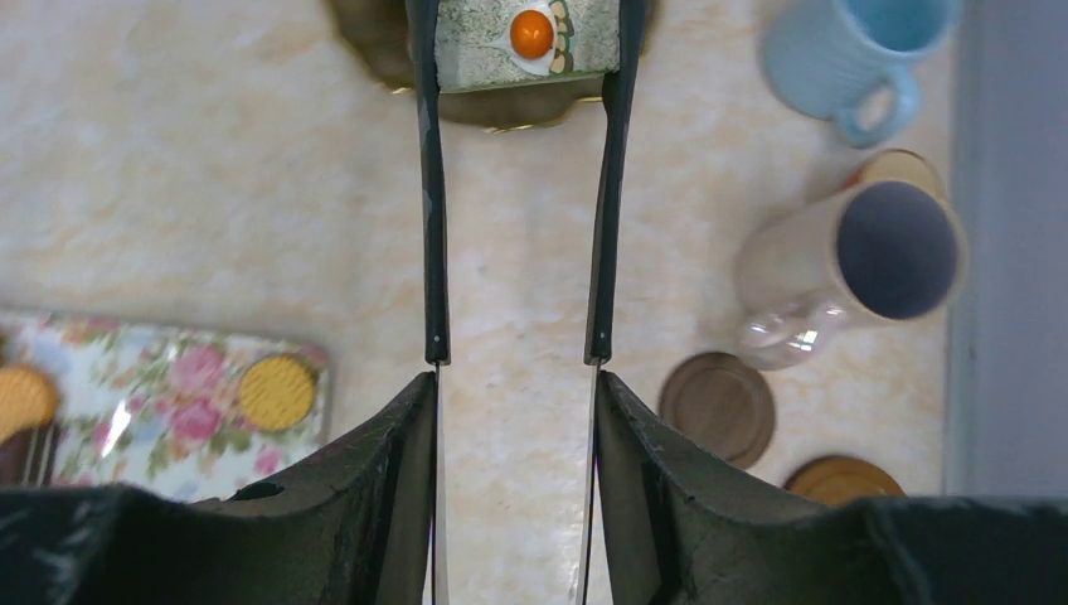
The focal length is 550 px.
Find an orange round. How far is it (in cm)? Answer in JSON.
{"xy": [532, 28], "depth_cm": 15.2}
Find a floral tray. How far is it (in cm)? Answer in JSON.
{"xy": [158, 434], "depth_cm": 35.5}
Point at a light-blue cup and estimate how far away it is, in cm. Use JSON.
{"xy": [843, 44], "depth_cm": 36.9}
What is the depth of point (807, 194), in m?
0.43
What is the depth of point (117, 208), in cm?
37.1
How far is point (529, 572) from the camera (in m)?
0.38
